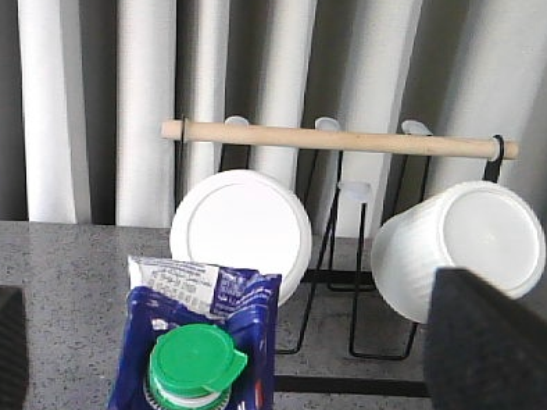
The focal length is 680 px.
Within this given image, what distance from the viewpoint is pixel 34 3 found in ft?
1.753

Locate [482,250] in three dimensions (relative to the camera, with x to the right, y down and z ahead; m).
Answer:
(0.127, 0.027, 0.426)

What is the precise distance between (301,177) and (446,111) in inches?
5.81

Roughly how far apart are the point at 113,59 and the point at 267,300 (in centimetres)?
39.4

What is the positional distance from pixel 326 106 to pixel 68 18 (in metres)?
0.239

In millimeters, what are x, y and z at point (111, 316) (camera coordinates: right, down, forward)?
(-130, 89, 553)

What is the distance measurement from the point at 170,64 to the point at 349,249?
0.793ft

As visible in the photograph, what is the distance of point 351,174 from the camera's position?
632 mm

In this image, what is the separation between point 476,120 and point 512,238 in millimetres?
216

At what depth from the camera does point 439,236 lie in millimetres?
419

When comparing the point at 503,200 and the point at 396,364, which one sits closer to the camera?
the point at 503,200

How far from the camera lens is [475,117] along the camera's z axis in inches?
24.43

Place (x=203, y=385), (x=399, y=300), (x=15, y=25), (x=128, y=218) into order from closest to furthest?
(x=203, y=385) → (x=399, y=300) → (x=15, y=25) → (x=128, y=218)

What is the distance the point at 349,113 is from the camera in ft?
1.987

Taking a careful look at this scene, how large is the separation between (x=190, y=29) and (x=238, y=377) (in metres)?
0.368

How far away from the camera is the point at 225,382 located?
23.6 cm

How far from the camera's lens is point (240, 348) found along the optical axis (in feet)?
0.857

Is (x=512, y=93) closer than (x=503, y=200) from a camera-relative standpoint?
No

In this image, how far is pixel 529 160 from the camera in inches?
25.67

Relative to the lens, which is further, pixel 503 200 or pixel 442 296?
pixel 503 200

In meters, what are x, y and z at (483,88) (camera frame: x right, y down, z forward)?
(0.186, -0.104, 0.606)

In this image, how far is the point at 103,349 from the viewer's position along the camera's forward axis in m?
0.520

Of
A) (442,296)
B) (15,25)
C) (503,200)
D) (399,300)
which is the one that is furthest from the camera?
(15,25)
